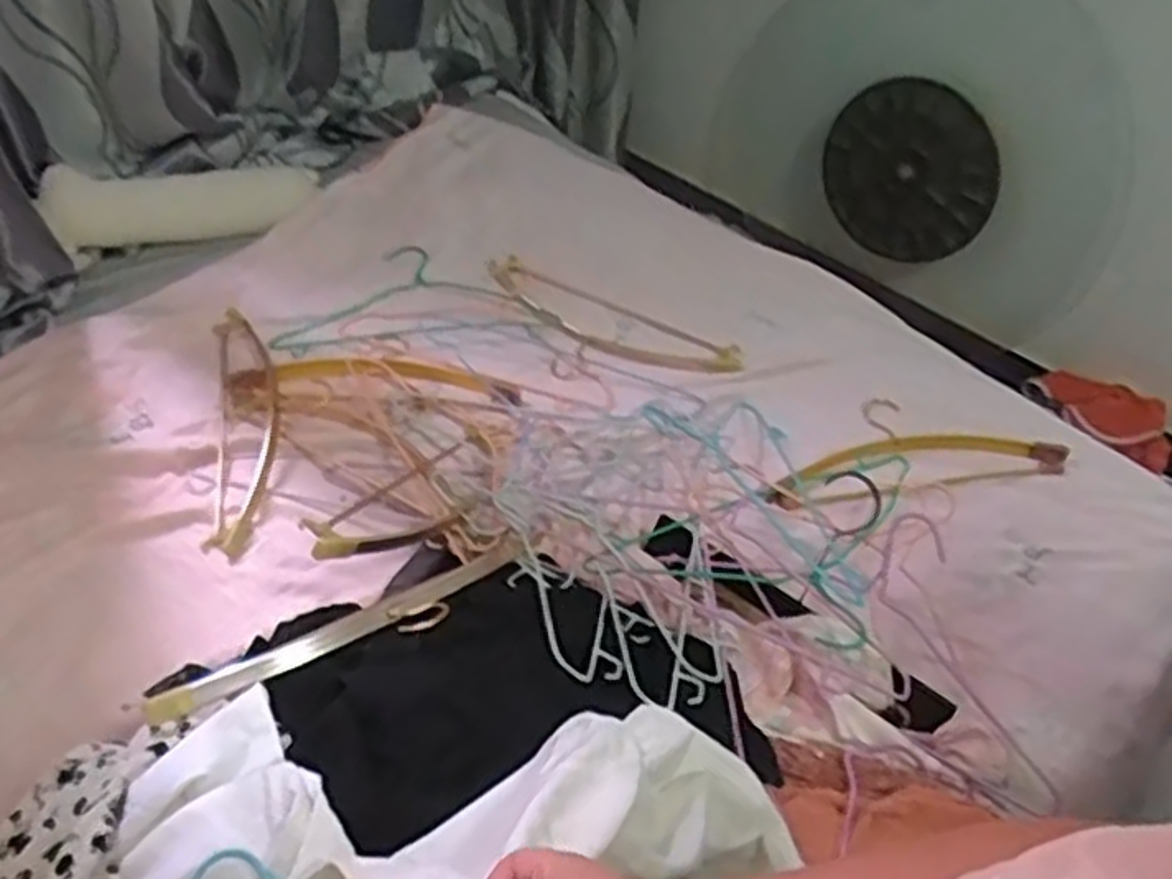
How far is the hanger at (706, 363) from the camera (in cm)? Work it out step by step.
Edge pixels: (487, 265), (743, 368)
Real size ≈ 37.2 cm
Size in pixels = √((743 − 487)² + (368 − 265)²) = 276 px
Focal length ≈ 990 px
Distance = focal length × real size / size in pixels = 990 × 37.2 / 276 = 133.4 cm
